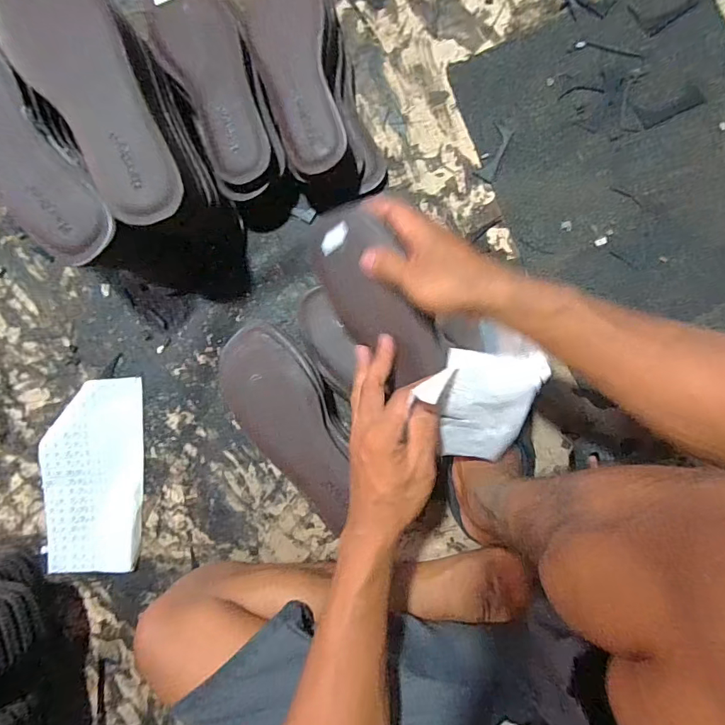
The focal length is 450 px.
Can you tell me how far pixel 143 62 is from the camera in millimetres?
432

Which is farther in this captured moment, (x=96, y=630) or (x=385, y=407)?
(x=96, y=630)

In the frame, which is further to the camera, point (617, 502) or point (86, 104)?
point (86, 104)

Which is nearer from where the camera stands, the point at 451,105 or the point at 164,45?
the point at 164,45

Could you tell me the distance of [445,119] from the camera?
0.534 metres

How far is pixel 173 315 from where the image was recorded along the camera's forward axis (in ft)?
1.837

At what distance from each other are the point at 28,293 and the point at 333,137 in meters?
0.436

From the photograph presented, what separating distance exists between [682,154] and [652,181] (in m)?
0.039

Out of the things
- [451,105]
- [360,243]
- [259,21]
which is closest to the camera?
[360,243]

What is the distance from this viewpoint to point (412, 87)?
53.1 centimetres

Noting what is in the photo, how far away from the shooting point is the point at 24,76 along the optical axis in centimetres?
39.6

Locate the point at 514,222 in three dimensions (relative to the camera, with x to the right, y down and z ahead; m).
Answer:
(0.181, -0.166, 0.535)

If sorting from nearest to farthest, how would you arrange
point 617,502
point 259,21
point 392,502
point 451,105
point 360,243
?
point 617,502 → point 392,502 → point 360,243 → point 259,21 → point 451,105

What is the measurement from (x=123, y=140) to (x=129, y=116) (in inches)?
0.81

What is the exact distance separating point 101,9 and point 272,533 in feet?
1.809

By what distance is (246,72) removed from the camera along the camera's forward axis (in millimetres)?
474

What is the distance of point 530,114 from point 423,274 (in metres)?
0.300

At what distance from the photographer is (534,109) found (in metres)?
0.520

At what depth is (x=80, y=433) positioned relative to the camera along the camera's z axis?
557 millimetres

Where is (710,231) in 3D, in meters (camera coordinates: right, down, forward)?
(0.389, -0.146, 0.504)

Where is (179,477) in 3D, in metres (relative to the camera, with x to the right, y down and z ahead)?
(-0.225, 0.142, 0.562)

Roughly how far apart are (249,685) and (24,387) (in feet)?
1.469

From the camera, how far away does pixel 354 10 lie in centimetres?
53.4
